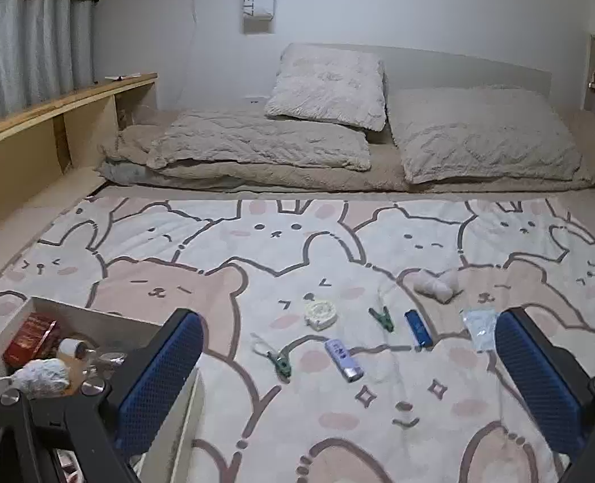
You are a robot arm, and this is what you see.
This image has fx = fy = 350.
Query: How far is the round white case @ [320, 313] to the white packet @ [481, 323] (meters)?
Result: 0.26
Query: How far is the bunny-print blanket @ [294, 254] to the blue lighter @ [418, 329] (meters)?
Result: 0.30
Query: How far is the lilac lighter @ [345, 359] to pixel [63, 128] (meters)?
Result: 1.24
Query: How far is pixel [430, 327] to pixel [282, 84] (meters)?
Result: 0.89
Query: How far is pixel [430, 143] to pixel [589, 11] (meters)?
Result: 1.21
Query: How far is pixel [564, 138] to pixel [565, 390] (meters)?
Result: 1.26
